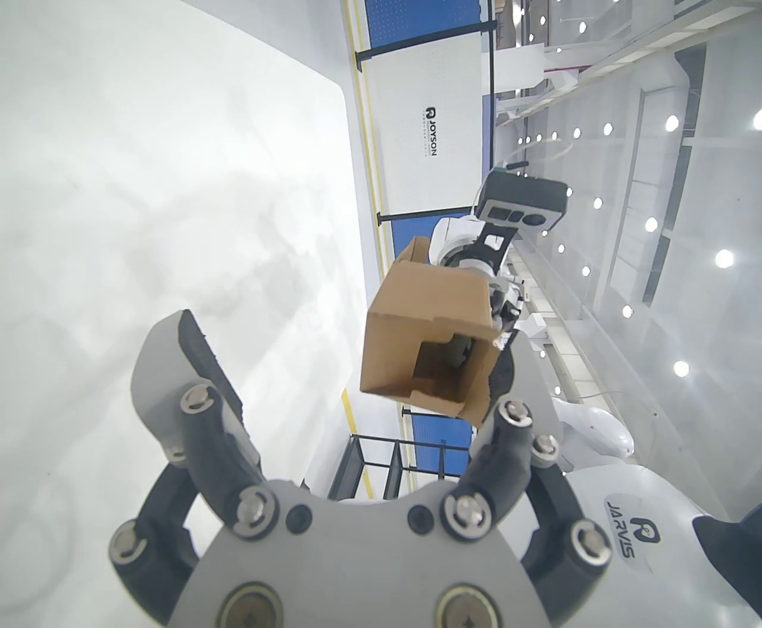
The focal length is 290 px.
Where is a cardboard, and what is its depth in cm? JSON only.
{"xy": [424, 304], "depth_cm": 19.4}
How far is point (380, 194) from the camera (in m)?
2.99
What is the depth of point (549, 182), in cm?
22.8
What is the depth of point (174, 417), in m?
0.07
